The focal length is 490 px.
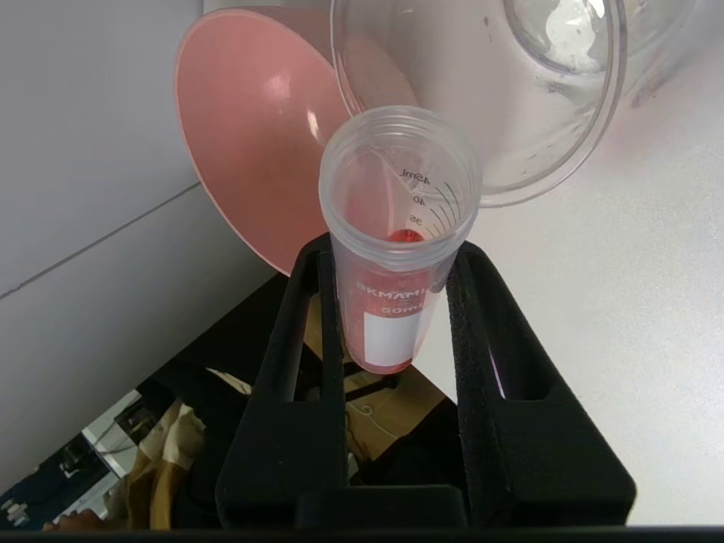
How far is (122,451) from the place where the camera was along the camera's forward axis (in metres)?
2.15

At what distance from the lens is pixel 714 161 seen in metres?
0.20

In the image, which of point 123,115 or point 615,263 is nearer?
point 615,263

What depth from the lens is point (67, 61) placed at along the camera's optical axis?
0.880ft

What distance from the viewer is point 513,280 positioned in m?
0.30

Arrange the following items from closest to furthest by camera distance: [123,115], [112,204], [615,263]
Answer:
[615,263], [123,115], [112,204]

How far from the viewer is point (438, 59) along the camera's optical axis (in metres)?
0.24

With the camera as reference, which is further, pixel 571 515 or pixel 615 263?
pixel 615 263

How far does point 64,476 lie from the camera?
2.43m

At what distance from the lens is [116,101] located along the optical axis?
315 mm

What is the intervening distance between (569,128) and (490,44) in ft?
0.17

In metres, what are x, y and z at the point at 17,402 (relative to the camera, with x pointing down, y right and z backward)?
(0.126, -0.332, -0.459)

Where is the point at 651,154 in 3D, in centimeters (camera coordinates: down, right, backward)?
(-5.0, 12.3, -20.8)

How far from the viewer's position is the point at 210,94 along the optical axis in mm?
269

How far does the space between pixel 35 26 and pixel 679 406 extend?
0.40 meters

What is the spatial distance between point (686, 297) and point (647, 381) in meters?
0.07

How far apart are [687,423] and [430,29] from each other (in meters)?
0.26

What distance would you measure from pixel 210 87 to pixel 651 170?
0.23 metres

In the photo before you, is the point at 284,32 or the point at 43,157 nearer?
the point at 284,32

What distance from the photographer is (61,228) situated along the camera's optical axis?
0.35m

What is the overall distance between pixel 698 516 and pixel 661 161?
0.24 m

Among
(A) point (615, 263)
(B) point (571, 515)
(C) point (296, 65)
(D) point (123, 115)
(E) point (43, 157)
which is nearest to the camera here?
(B) point (571, 515)

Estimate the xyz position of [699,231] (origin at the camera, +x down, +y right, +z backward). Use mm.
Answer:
(-18, 147, -213)
